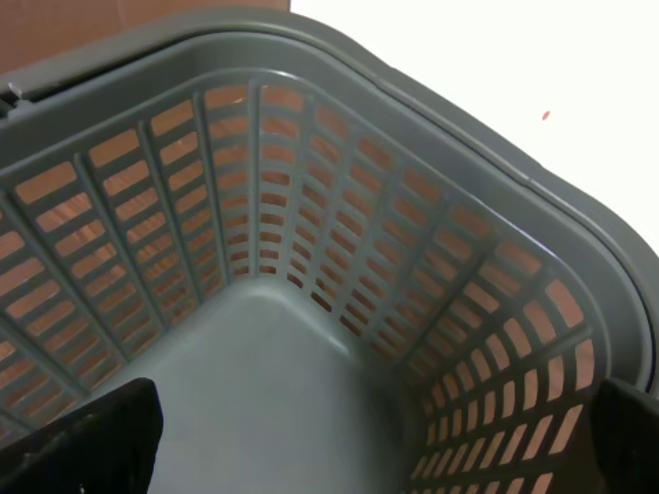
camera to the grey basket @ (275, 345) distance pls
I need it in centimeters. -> 40.1 centimeters.
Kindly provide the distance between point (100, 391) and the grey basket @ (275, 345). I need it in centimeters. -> 13.6 centimeters.
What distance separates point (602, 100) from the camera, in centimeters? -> 39.0 centimeters.
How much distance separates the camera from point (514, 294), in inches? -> 8.9 inches.
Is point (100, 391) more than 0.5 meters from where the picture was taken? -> No.
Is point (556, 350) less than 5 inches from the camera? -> No.
